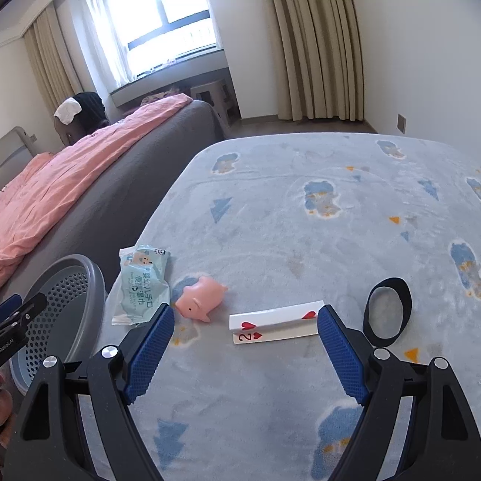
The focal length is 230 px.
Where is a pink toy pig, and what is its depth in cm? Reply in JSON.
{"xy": [199, 298], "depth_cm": 20.0}
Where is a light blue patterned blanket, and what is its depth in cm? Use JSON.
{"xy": [298, 218], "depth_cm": 28.5}
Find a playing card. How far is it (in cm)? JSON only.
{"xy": [267, 319], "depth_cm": 18.9}
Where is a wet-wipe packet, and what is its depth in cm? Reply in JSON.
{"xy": [144, 288], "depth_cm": 22.6}
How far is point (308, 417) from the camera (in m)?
0.14
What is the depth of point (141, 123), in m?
0.68
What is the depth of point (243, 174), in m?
0.38
